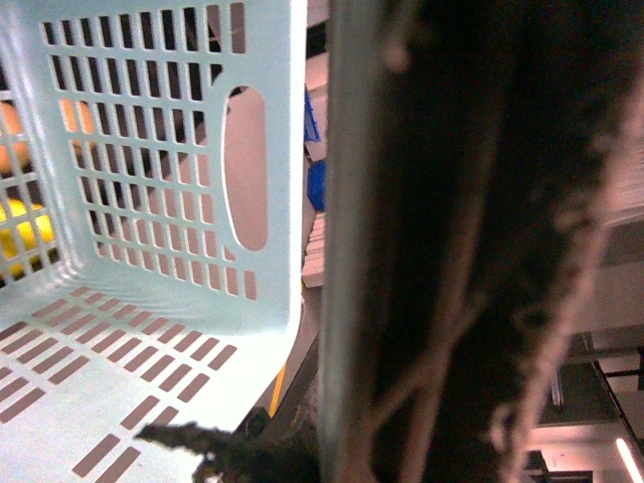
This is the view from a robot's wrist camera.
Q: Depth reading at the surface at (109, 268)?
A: 0.300 metres
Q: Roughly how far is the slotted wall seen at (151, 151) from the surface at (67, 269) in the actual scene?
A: 0.113 metres
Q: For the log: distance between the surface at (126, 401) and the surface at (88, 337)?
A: 0.069 metres
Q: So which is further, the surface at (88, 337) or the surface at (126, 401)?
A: the surface at (88, 337)
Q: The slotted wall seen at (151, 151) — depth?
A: 0.263 metres
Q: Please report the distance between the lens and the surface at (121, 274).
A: 0.300 metres
